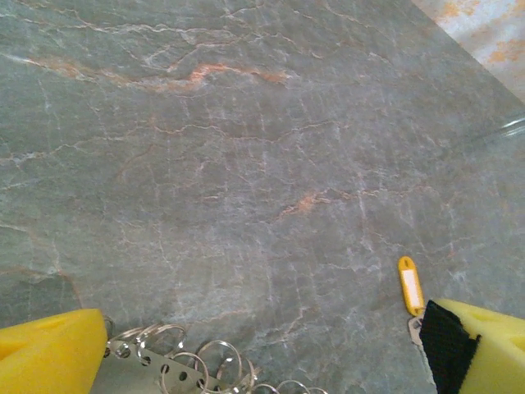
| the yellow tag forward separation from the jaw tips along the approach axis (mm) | 139 |
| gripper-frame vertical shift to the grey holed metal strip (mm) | down: 71 |
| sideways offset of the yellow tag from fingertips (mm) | right: 126 |
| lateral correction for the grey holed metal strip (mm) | left: 41 |
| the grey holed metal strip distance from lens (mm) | 155 |
